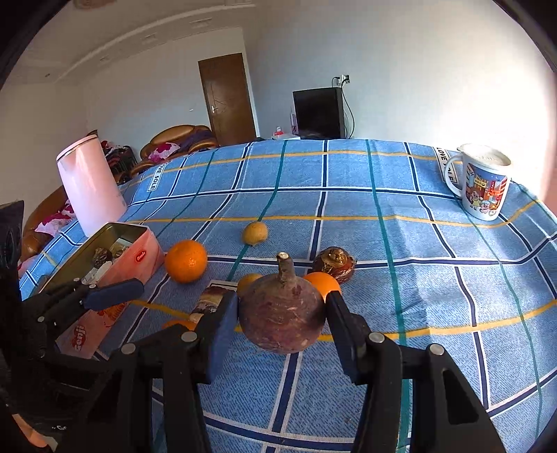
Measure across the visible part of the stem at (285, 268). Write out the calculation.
True size ≈ 1.5 cm
Opposite edges: (283, 252), (287, 280)
Size in pixels = sqrt((287 - 283)^2 + (280 - 252)^2) = 28 px
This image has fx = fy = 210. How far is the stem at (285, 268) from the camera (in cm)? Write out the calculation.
Depth = focal length * true size / size in pixels = 210 * 1.5 / 28 = 11.2 cm
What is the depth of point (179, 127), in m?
3.13
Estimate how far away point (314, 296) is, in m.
0.11
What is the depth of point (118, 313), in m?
0.17
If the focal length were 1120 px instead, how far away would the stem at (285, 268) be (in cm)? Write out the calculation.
Depth = focal length * true size / size in pixels = 1120 * 1.5 / 28 = 60.0 cm
